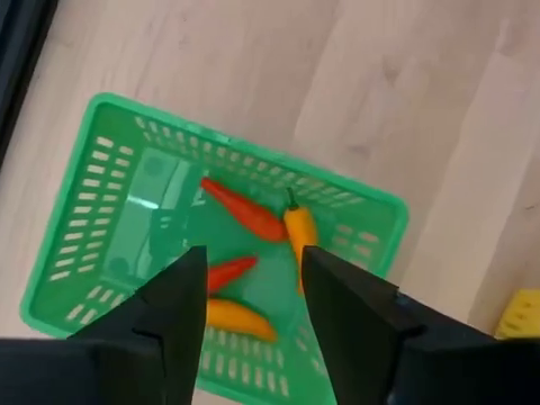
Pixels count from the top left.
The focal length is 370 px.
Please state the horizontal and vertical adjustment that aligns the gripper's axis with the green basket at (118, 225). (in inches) left by 2.9 in / down by 1.2 in
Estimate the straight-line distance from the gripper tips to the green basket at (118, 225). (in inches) 5.1 in
